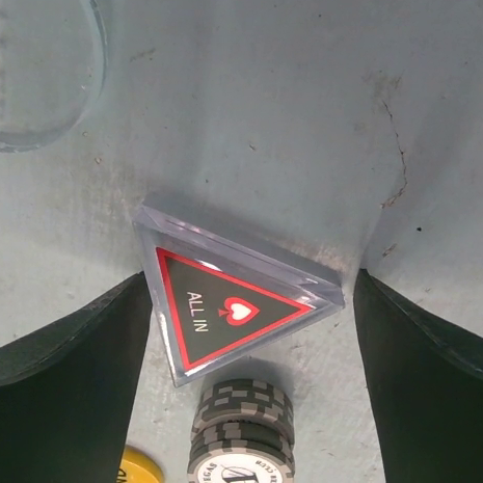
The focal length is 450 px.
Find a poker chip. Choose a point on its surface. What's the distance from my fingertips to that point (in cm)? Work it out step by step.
Where the fingertips would meet: pixel (251, 284), depth ≈ 14.9 cm
Poker chip: pixel (229, 461), depth ≈ 16.1 cm
Forward = object depth − fingertip depth = 16.1 − 14.9 = 1.2 cm
Right of the fingertips ≈ -0.8 cm
Down from the fingertips ≈ 6.5 cm
Distance = √(forward² + right² + down²) = √(1.2² + (-0.8)² + 6.5²) = 6.7 cm
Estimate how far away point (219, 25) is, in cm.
11.2
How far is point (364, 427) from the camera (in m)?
0.189
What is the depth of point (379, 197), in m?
0.135
